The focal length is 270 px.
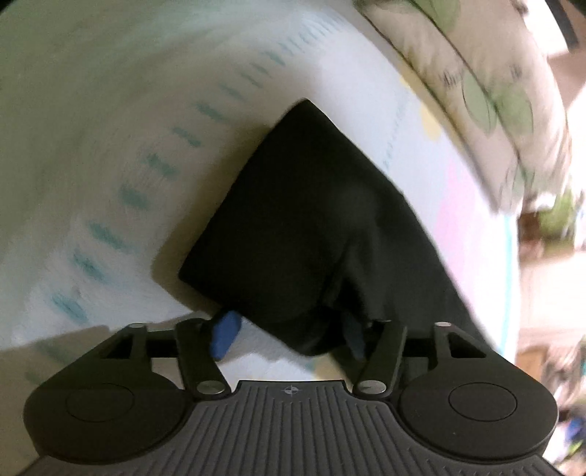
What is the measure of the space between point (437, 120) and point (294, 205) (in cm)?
44.3

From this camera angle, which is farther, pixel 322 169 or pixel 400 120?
pixel 400 120

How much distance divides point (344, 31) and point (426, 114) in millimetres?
206

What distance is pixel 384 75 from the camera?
1.092ft

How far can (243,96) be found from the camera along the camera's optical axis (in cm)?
17.8

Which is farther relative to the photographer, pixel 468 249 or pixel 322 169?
pixel 468 249

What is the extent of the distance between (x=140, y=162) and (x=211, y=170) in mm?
44

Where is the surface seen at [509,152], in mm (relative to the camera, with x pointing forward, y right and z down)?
(454, 515, -218)

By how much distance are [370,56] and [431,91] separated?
0.217 meters

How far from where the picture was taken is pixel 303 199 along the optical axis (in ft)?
0.536

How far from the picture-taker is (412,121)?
34.9 cm

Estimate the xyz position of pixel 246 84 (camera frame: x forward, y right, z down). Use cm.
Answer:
(18.2, -3.4, -12.4)

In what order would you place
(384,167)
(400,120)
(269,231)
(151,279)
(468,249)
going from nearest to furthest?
(151,279) → (269,231) → (384,167) → (400,120) → (468,249)

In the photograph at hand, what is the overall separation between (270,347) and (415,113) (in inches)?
15.99

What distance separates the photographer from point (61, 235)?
100 millimetres

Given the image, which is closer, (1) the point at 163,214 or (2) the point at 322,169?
(1) the point at 163,214

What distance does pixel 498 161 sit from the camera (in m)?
0.474

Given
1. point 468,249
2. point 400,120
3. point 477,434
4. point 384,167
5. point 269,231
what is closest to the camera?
point 477,434

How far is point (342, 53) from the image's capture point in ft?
0.918

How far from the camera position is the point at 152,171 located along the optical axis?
133 millimetres

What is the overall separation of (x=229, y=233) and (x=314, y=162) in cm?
7.3

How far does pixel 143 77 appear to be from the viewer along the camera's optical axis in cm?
13.4

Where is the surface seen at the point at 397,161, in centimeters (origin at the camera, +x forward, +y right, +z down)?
(29.0, 12.6, -9.8)
